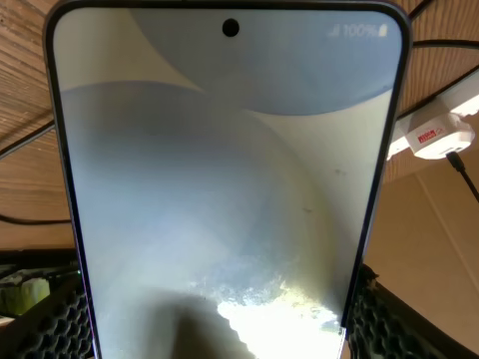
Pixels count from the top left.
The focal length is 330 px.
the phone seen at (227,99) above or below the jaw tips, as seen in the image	above
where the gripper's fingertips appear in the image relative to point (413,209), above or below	below
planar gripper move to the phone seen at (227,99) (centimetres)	right: 0.5, up: 5.7
